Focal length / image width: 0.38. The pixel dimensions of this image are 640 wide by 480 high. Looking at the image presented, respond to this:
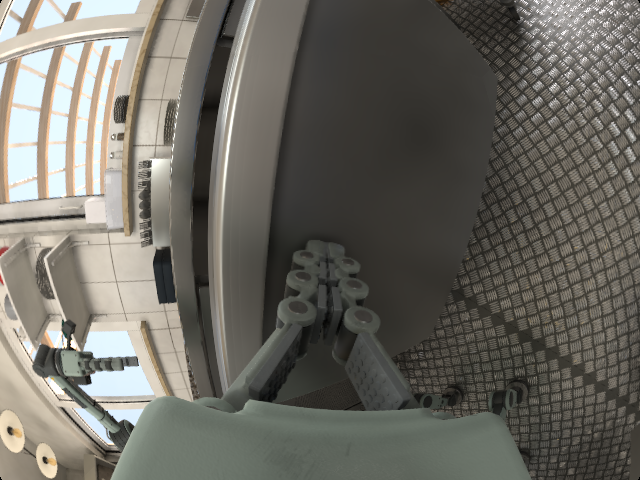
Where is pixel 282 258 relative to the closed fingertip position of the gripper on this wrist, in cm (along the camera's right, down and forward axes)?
(-2.6, -0.6, 0.5)

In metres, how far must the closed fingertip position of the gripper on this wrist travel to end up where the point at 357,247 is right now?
0.047

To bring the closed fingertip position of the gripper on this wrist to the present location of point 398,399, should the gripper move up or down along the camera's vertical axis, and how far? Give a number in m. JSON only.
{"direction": "down", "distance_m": 0.030}

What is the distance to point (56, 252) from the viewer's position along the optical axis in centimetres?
55.3

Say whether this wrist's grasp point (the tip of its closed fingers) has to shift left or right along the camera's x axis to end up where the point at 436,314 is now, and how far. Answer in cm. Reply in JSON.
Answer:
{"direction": "right", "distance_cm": 17.9}

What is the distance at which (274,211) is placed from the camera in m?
0.139

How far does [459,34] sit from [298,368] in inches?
15.25

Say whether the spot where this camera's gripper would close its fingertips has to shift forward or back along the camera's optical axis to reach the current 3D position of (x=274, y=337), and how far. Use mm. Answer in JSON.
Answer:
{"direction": "back", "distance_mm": 69}

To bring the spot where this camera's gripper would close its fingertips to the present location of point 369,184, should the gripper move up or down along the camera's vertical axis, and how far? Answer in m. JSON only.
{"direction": "up", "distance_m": 0.058}

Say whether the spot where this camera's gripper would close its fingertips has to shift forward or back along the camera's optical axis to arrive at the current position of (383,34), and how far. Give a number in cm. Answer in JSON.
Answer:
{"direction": "back", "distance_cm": 2.3}

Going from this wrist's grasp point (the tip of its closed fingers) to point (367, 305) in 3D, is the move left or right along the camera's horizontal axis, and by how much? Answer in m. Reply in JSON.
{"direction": "right", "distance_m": 0.043}

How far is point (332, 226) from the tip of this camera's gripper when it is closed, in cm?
3.2

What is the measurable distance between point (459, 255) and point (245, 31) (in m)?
0.340

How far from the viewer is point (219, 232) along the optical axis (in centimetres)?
11.2

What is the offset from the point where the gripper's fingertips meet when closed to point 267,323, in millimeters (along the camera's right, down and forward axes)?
(-41, 44, 18)

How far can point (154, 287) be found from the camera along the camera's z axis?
1002 mm

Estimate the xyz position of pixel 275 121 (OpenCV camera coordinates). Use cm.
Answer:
(-2.2, -5.7, 10.5)

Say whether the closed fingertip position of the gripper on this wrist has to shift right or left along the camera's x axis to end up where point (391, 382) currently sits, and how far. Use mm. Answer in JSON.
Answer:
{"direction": "right", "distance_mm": 20}

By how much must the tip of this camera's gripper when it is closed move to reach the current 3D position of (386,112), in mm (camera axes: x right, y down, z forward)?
(46, -110, 4)

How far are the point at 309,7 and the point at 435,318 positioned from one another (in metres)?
0.404
